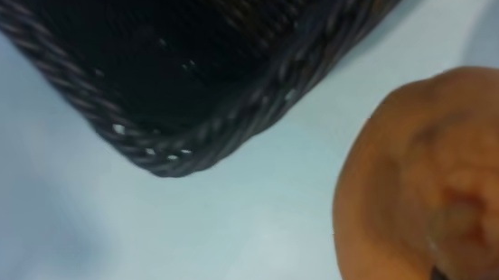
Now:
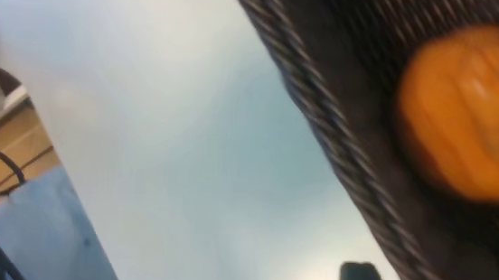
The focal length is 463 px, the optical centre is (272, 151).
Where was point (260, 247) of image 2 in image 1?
[69, 160]
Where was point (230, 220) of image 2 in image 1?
[34, 141]
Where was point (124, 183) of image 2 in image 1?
out of view
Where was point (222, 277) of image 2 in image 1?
[42, 198]
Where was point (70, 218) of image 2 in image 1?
out of view
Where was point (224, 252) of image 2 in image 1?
[37, 173]
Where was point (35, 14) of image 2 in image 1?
out of view
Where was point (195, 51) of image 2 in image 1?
out of view
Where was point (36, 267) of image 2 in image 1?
out of view
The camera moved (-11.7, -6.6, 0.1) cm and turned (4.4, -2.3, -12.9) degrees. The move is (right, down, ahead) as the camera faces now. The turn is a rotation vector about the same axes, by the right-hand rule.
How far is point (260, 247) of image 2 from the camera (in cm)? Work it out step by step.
Same point in image 1: (69, 160)
Lens distortion: small
Without the rotation = (69, 160) rotated by (-4.4, 2.3, 12.9) degrees = (90, 152)
Disparity in x = 90 - 260 = -170 px
Pixels from centre = 90 - 272 = -182 px
Depth = (focal length × move right - pixels from centre × move ahead) / disparity = (463 × (-11.7) - (-182) × 0.1) / (-170) = (-5417.1 - (-18.2)) / (-170) = -5398.9 / (-170) = 31.8 cm
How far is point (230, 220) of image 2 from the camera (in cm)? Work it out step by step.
Same point in image 1: (34, 141)
Lens distortion: small
Without the rotation = (34, 141) rotated by (-4.4, 2.3, 12.9) degrees = (62, 126)
Disparity in x = 62 - 230 = -168 px
Pixels from centre = 62 - 272 = -210 px
Depth = (focal length × move right - pixels from centre × move ahead) / disparity = (463 × (-11.7) - (-210) × 0.1) / (-168) = (-5417.1 - (-21)) / (-168) = -5396.1 / (-168) = 32.1 cm
